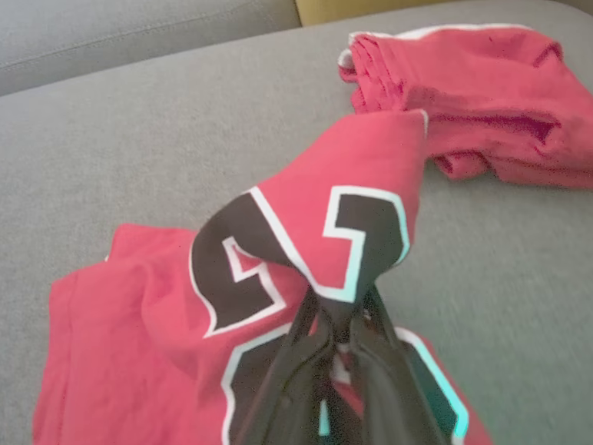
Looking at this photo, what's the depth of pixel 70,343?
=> 189 millimeters
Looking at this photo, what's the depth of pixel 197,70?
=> 365 millimeters
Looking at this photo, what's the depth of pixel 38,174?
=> 300 millimeters
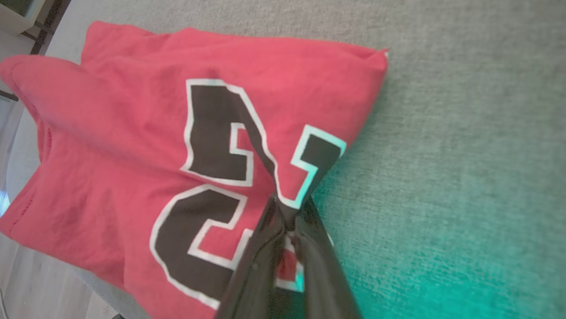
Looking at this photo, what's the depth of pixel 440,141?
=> 79 millimeters
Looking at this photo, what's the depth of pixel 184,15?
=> 168 millimeters
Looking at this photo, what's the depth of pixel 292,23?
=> 120 millimeters
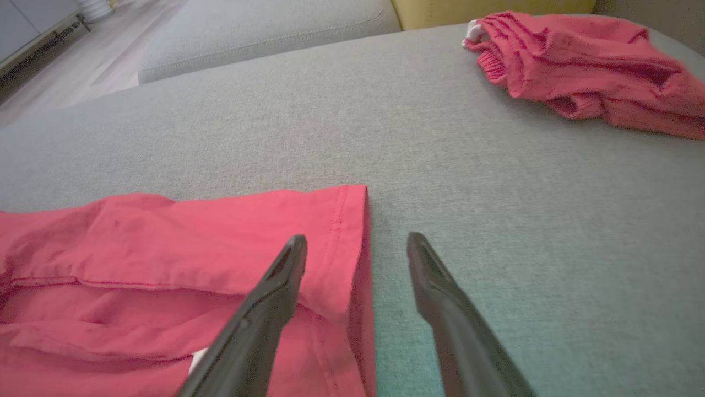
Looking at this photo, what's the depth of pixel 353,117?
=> 234 millimeters
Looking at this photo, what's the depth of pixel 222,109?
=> 273 millimeters
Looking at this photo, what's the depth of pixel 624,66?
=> 171 millimeters
